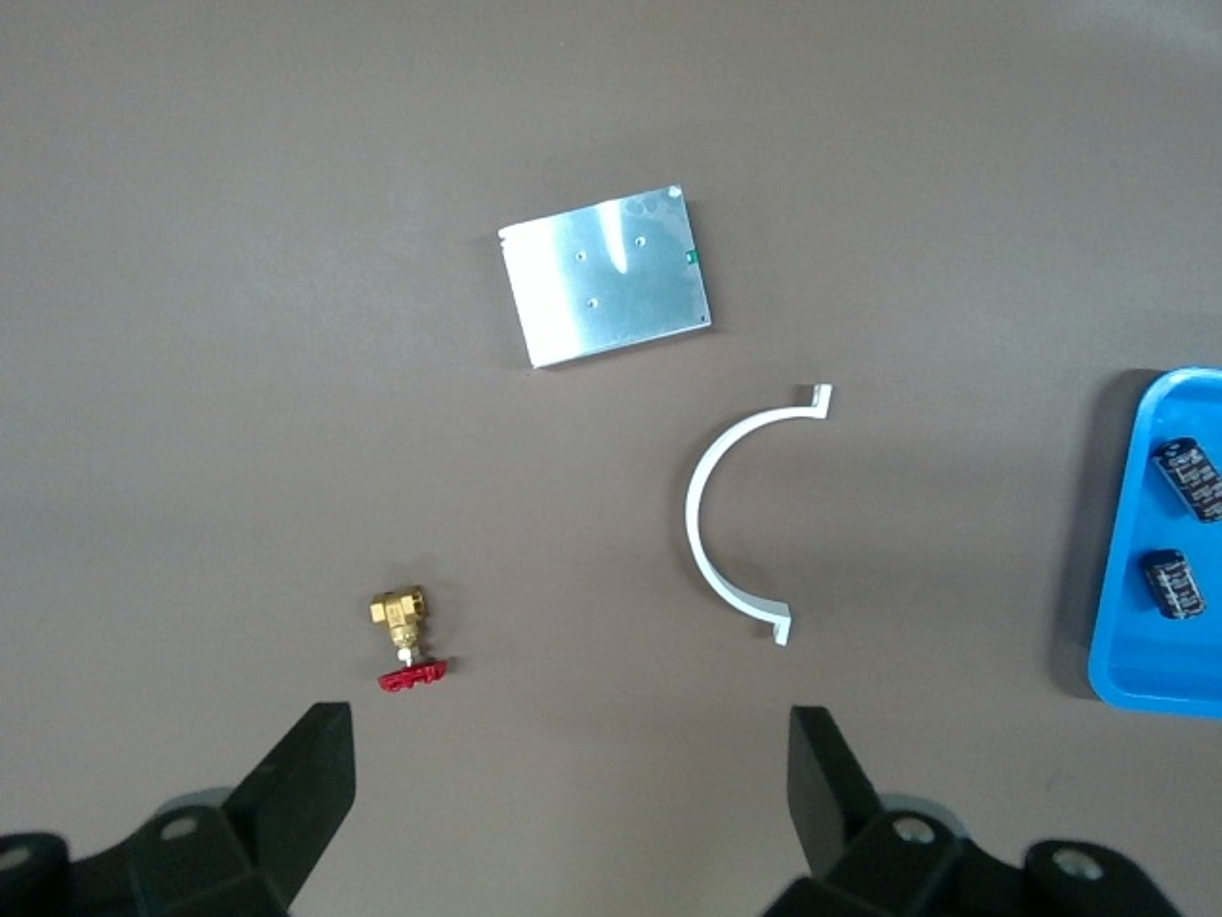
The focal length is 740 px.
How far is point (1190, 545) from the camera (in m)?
0.578
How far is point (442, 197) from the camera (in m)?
0.548
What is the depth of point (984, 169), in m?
0.543
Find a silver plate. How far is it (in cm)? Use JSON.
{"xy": [604, 276], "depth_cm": 51.6}
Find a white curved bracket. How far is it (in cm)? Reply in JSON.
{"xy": [757, 606], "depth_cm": 56.6}
